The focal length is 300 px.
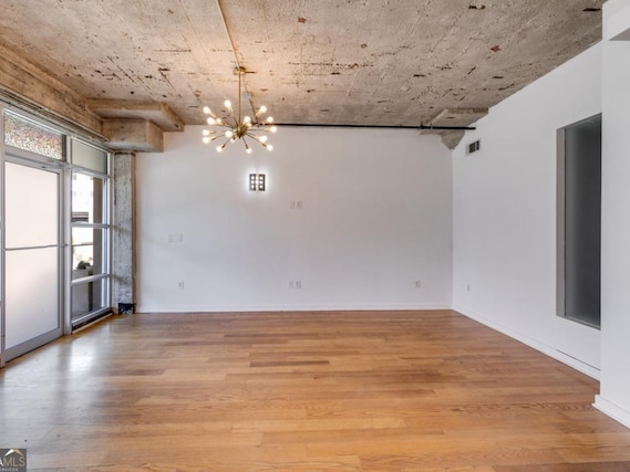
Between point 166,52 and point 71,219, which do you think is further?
point 71,219

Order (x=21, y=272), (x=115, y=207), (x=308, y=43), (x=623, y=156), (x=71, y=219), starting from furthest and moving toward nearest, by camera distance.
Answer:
(x=115, y=207) → (x=71, y=219) → (x=21, y=272) → (x=308, y=43) → (x=623, y=156)

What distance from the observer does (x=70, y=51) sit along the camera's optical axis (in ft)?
9.48

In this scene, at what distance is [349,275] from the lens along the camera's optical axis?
17.1ft

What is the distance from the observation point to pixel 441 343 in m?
3.72

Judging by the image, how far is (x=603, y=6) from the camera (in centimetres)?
225

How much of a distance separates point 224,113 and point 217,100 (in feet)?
1.45

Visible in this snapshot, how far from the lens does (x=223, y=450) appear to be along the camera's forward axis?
1.88 metres

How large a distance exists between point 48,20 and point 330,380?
3.89 meters

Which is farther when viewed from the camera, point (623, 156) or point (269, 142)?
point (269, 142)

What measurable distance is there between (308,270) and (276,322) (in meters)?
1.06

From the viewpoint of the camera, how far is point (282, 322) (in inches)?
178

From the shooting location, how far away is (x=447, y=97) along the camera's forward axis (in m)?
4.03

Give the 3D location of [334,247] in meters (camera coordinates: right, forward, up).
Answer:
(0.33, 5.18, -0.19)

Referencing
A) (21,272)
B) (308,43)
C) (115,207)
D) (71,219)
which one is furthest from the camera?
(115,207)

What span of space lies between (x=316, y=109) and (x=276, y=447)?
4.04 m

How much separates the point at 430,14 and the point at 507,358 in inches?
133

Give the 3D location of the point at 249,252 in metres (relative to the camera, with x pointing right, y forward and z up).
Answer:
(-1.11, 5.08, -0.28)

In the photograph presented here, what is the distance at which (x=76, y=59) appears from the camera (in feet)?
9.91

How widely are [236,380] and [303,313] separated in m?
2.30

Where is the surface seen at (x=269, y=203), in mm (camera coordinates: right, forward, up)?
(-774, 5108, 542)

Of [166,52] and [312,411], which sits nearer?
[312,411]

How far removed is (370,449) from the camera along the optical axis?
1913 mm
